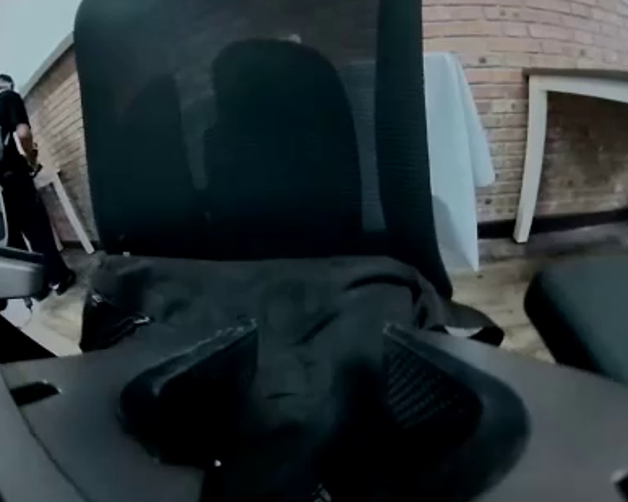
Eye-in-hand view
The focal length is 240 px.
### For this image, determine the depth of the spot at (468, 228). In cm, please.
33.1 cm

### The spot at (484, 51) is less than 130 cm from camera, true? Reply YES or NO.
YES

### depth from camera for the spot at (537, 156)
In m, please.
0.729 m

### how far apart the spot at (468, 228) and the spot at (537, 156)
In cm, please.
84.7 cm

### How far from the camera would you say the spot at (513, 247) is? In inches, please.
35.9 in

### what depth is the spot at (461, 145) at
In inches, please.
11.2 in

